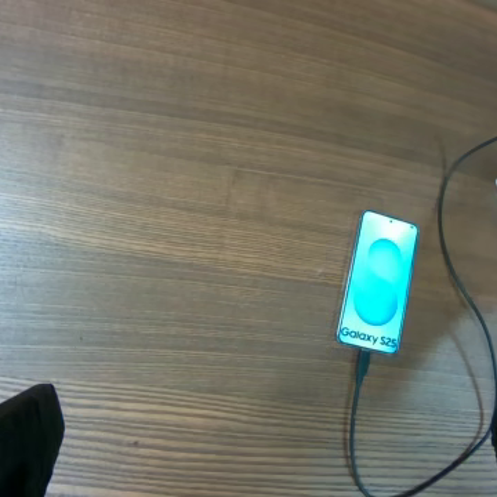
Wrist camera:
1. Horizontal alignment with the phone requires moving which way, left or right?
My answer: right.
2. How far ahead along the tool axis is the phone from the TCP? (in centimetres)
34.7cm.
